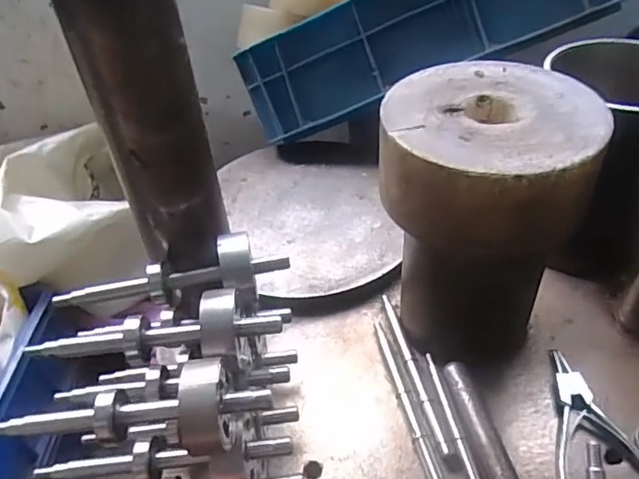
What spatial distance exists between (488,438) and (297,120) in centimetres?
41.2

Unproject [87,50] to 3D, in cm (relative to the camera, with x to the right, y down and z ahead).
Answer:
(-12.7, -10.3, 30.0)

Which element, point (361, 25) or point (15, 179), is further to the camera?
point (15, 179)

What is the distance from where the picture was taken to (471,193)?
0.33 metres

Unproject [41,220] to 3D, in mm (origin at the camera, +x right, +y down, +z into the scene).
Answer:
(-381, -26, 754)

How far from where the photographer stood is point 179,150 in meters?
0.35

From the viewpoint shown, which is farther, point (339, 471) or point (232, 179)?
point (232, 179)

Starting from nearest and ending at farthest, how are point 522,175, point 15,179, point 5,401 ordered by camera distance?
point 522,175, point 5,401, point 15,179

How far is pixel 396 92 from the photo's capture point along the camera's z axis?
389 mm

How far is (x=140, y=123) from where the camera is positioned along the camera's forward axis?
32.3 centimetres

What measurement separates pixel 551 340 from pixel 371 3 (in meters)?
0.40

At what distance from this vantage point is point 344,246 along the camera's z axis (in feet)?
1.85

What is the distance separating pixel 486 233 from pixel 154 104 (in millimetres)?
218

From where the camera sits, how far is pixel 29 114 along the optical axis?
97.6 cm

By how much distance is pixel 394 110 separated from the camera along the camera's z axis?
0.37 meters

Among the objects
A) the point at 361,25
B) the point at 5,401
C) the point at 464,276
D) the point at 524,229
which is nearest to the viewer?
the point at 524,229

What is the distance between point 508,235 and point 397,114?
108 millimetres

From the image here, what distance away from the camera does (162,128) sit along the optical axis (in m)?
0.33

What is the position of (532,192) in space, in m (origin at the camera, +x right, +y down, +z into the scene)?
(0.125, -0.028, 0.324)

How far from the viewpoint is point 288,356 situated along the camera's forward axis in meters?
0.46

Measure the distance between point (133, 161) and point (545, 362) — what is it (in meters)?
0.37

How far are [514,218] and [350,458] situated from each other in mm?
221
